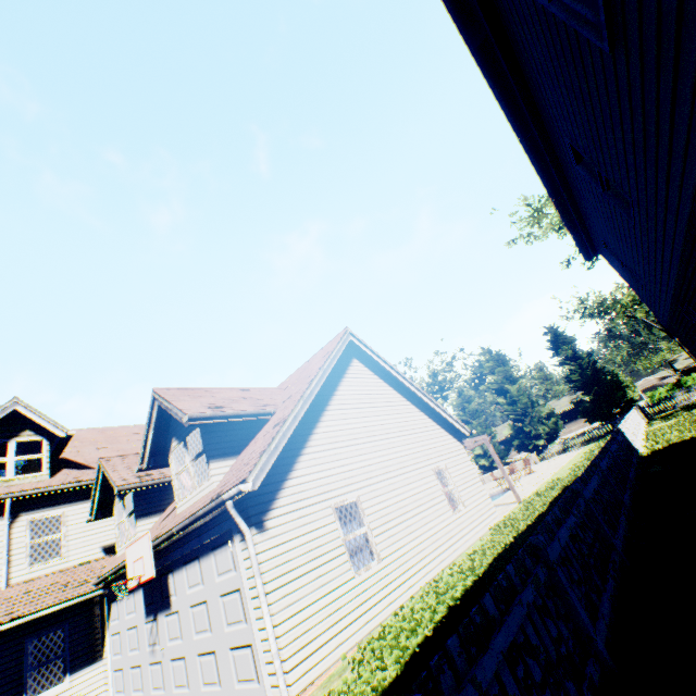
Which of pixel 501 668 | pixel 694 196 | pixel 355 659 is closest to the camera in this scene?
pixel 501 668

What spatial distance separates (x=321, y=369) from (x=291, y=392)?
1296mm

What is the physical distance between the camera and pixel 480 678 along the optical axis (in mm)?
2203

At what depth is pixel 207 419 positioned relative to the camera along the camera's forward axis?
27.0ft

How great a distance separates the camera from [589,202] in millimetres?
7543

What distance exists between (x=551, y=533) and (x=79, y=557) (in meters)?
15.2

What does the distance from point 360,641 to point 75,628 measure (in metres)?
10.6

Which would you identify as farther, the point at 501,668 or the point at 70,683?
the point at 70,683

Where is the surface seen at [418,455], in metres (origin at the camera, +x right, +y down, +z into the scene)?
(2.39, 3.66, 11.88)

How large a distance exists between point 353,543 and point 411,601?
67.4 inches

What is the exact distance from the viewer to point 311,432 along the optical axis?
29.9 feet

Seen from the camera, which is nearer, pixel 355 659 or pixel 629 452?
pixel 355 659

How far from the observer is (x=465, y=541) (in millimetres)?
11039

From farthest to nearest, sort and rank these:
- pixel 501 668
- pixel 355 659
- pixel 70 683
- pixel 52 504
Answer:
pixel 52 504 > pixel 70 683 > pixel 355 659 > pixel 501 668

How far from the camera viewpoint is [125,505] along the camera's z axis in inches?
464

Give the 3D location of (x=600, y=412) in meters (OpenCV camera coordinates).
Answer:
(25.16, 6.44, 34.62)

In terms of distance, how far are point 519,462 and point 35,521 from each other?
37.2m

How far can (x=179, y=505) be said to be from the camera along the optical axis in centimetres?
919

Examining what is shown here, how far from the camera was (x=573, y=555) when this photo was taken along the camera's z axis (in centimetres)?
434

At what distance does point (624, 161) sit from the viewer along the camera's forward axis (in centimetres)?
423

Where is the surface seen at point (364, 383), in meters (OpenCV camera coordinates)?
(0.59, 1.23, 12.09)

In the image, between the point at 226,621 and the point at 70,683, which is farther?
the point at 70,683

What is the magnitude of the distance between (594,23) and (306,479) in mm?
8355
